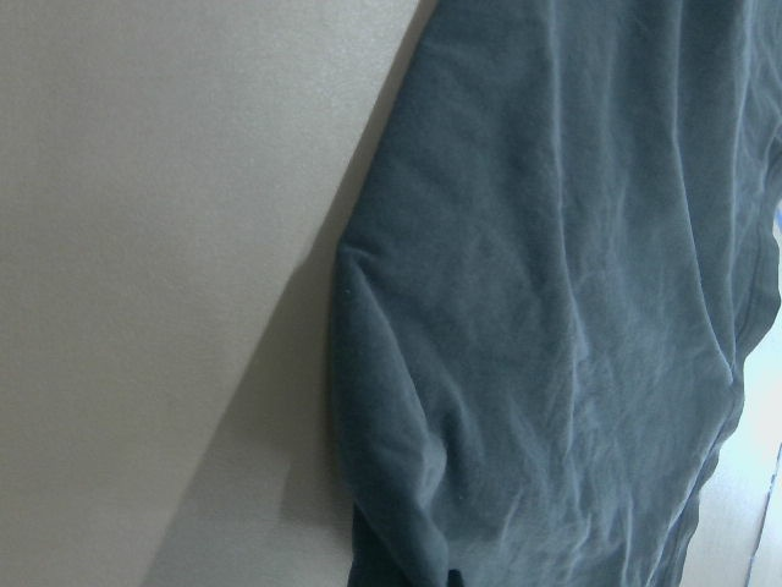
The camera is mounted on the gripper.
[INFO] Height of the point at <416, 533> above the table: 5 centimeters
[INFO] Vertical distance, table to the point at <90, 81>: 0 centimeters
